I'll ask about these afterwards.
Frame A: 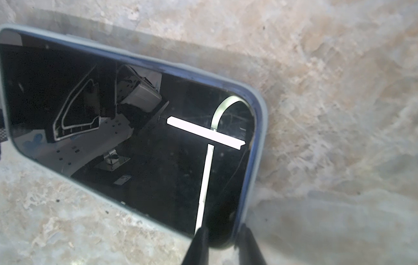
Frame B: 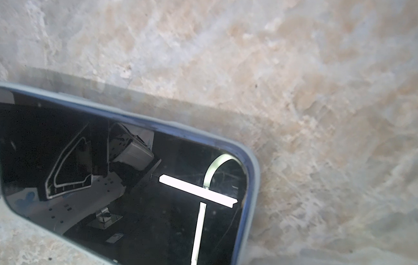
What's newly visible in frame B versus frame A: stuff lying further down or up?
up
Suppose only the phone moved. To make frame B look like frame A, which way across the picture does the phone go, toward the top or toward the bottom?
toward the top
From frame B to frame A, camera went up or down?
down
